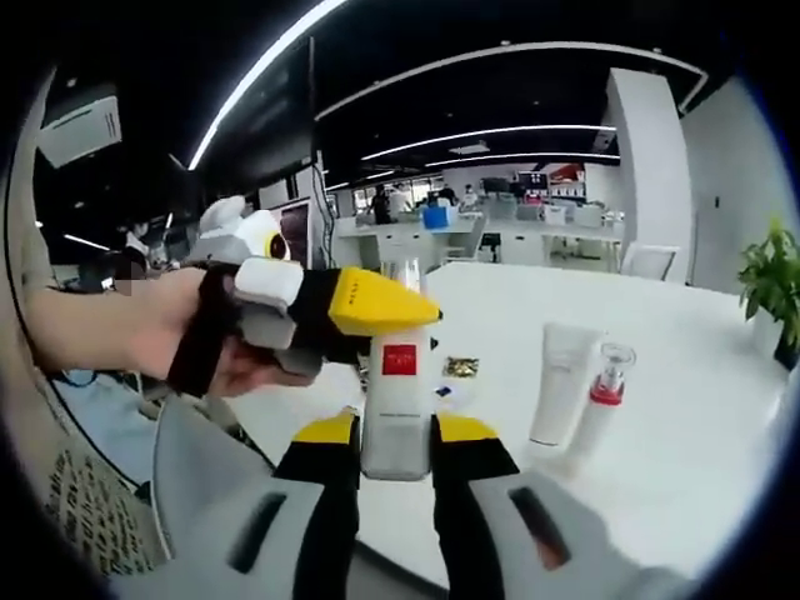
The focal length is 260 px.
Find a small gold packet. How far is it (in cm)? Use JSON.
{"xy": [463, 368], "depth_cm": 48.6}
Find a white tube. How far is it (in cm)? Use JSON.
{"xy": [559, 380], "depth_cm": 22.2}
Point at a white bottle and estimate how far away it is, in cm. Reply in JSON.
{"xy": [398, 406], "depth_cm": 10.0}
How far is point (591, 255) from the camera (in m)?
3.543
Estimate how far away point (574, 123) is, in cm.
305.7
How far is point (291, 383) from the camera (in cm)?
16.6
